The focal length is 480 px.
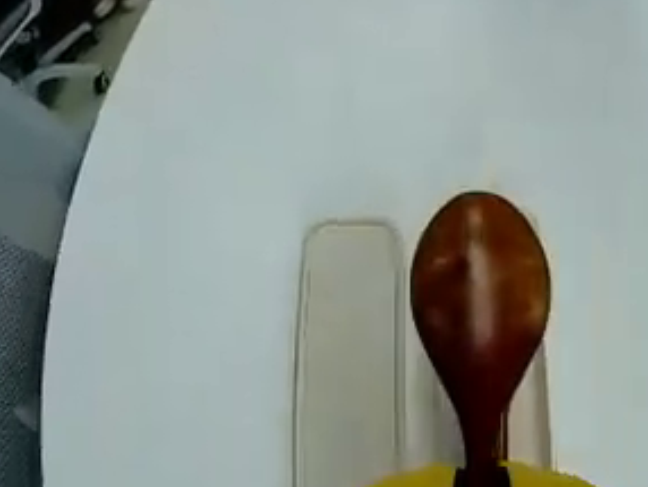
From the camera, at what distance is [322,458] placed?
0.214 meters

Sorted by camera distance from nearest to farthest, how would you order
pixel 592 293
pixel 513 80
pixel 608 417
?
pixel 608 417 → pixel 592 293 → pixel 513 80

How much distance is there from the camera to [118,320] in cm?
27.1

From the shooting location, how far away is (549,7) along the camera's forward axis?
0.986 feet

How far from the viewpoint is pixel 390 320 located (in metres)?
0.233

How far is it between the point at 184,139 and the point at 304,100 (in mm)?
86

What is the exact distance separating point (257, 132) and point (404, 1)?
151 mm

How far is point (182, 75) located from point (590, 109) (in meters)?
0.291

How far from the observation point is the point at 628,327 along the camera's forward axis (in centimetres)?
20.3

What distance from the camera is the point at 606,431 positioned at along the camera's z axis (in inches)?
7.34

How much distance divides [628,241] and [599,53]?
0.148 m

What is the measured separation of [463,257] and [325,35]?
0.845 feet

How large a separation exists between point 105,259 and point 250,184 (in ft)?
0.358

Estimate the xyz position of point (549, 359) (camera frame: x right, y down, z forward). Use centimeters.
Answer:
(10.7, 5.7, 20.8)

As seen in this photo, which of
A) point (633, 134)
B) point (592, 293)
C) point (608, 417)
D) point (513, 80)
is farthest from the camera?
point (513, 80)

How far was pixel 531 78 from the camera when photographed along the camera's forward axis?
0.906 feet

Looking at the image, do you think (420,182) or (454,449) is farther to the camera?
(420,182)

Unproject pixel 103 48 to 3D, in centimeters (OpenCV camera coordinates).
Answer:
(-91.9, -73.1, 163.3)

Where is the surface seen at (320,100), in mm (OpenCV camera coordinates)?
(-5, -91, 300)

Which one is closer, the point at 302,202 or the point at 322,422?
the point at 322,422

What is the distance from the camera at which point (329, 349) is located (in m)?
0.234

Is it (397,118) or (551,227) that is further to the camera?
(397,118)

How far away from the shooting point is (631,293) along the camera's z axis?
8.23 inches
